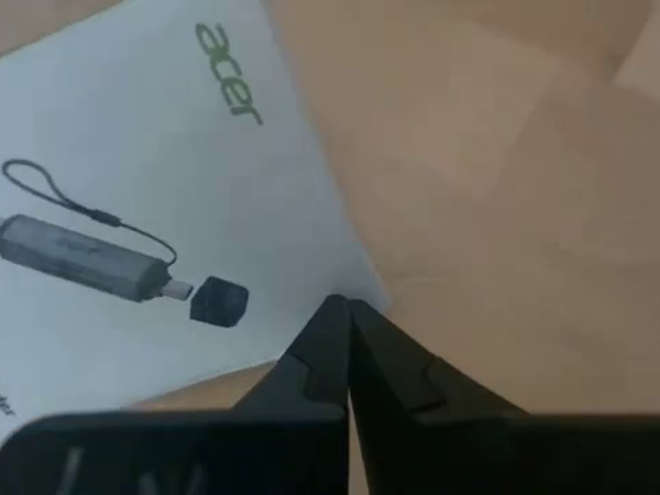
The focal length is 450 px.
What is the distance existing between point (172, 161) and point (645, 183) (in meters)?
0.12

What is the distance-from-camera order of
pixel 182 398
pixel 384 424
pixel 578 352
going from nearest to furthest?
pixel 384 424
pixel 578 352
pixel 182 398

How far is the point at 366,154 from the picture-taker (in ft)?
0.41

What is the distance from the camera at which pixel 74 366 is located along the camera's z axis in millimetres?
135

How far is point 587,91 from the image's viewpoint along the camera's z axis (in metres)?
0.12

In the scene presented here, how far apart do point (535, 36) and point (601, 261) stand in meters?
0.06

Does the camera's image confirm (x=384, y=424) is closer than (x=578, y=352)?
Yes

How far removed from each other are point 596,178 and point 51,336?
0.529 feet

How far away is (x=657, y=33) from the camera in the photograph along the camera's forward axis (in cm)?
11.7

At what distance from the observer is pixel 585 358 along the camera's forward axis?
109 millimetres

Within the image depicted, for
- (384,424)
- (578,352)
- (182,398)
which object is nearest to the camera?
(384,424)

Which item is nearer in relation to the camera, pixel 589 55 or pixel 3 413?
pixel 589 55

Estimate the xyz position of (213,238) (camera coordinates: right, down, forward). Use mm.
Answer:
(-33, -3, 126)

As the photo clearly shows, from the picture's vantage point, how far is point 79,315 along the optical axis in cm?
13.2

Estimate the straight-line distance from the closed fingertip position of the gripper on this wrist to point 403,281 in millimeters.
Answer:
18

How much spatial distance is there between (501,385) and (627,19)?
10.1cm

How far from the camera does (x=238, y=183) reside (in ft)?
0.41

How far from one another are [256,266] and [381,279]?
35 mm

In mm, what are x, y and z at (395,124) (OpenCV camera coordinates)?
(18, -35, 126)

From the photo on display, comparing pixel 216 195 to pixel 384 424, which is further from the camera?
pixel 216 195

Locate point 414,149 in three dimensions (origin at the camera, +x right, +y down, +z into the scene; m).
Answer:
(0.023, -0.027, 0.124)

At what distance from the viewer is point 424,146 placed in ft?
0.41

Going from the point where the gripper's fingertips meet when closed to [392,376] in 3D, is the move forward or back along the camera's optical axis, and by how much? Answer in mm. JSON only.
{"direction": "back", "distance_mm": 40}

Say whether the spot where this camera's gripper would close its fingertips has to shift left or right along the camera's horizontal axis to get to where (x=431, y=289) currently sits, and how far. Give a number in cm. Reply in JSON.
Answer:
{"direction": "right", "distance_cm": 1.9}

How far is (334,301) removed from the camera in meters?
0.10

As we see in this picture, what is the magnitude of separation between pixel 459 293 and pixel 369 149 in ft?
0.15

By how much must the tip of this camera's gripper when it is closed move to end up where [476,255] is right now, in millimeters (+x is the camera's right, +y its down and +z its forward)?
(31, -16, 8)
